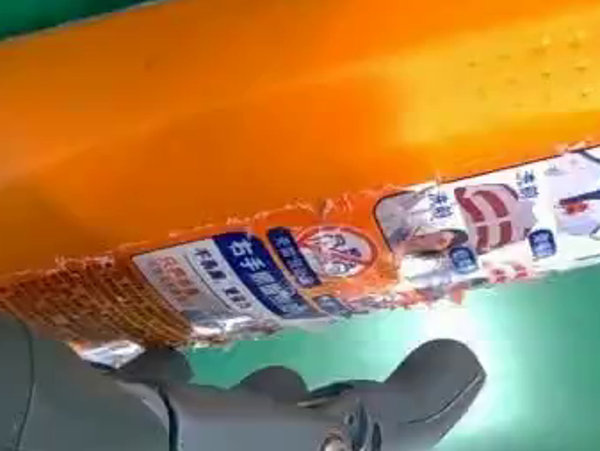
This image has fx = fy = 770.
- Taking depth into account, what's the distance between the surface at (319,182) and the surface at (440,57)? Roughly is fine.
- Approx. 3 cm.
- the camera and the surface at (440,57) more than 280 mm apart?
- No.
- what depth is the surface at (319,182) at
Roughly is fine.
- Approx. 14 cm.
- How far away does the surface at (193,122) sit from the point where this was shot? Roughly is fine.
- Approx. 14 cm.
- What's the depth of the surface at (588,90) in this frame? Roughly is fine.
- Approx. 13 cm.
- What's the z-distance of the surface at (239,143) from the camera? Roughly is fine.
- Approx. 14 cm.
